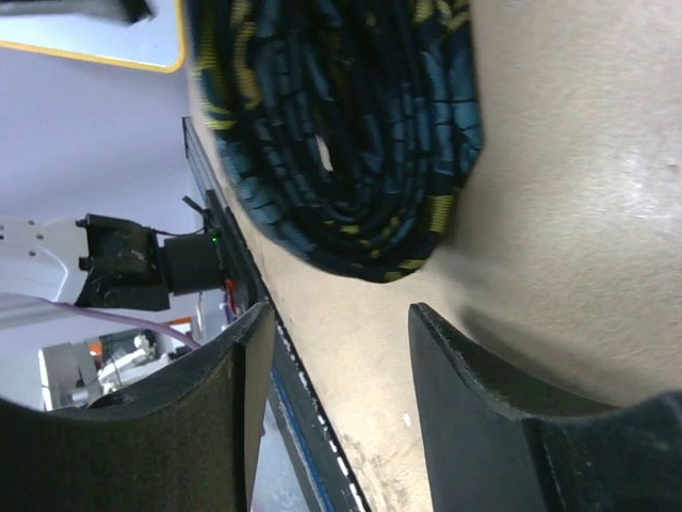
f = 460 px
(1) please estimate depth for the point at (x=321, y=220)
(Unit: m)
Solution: Estimated at 0.131 m.
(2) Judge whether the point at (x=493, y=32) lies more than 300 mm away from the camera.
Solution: No
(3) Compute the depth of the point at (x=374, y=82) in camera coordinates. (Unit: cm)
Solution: The camera is 13.8 cm from the point at (x=374, y=82).
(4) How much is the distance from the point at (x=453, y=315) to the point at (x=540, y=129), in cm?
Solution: Just about 6.8 cm.
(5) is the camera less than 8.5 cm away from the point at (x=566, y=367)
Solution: No
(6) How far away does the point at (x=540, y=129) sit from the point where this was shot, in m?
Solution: Estimated at 0.108 m.
